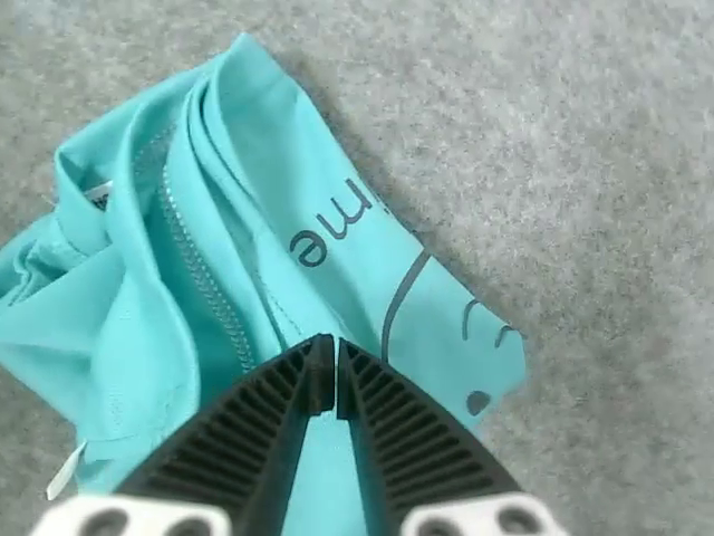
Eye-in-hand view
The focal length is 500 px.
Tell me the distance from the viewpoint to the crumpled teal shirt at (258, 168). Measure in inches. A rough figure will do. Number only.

6

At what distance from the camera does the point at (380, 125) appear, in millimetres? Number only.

193

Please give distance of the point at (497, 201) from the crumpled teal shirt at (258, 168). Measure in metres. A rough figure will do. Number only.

0.09

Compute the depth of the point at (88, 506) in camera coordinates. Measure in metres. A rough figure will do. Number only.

0.07

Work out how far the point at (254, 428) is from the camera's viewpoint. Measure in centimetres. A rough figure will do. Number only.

10

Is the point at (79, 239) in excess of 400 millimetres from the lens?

No.

